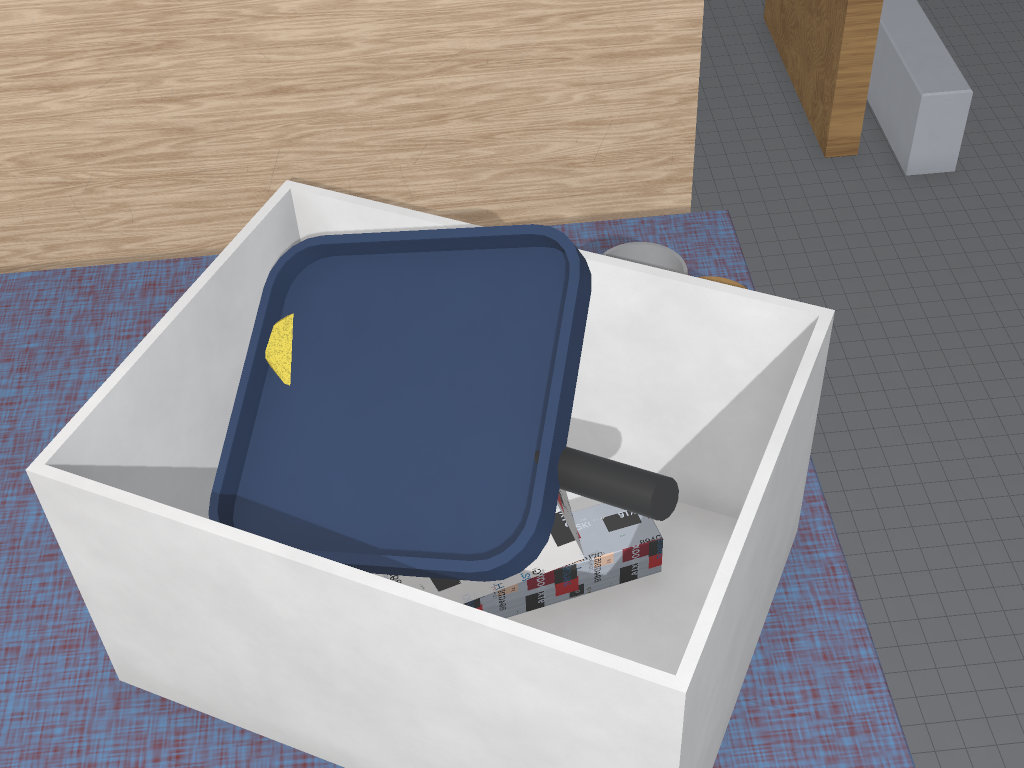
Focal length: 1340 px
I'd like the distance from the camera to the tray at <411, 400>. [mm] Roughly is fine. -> In this image, the depth of the tray at <411, 400> is roughly 836 mm.
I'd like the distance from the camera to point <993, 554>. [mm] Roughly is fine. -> In this image, the depth of point <993, 554> is roughly 2106 mm.
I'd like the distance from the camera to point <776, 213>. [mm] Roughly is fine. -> In this image, the depth of point <776, 213> is roughly 2741 mm.
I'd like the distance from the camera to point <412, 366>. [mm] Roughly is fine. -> In this image, the depth of point <412, 366> is roughly 845 mm.
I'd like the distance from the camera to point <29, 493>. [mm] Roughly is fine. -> In this image, the depth of point <29, 493> is roughly 1059 mm.
